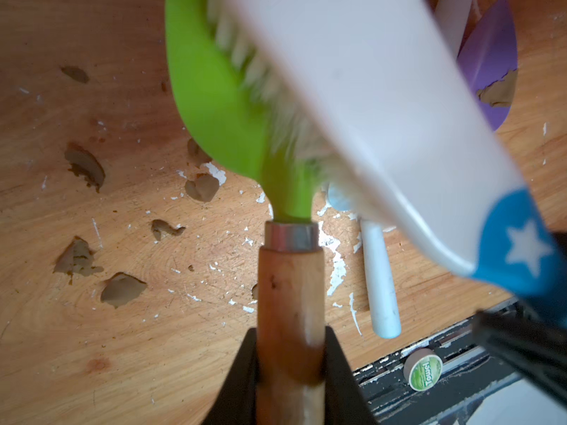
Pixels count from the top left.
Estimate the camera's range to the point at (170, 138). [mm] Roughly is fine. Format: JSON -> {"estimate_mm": 169}
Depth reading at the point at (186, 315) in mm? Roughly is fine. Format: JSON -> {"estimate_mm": 203}
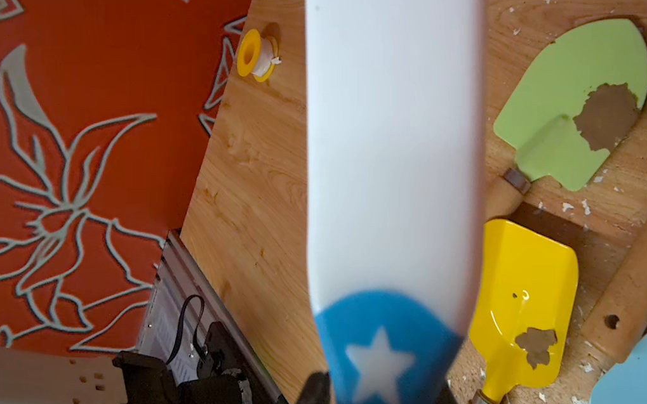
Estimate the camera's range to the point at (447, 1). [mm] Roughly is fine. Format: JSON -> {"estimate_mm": 61}
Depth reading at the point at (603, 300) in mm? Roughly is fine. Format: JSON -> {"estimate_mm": 203}
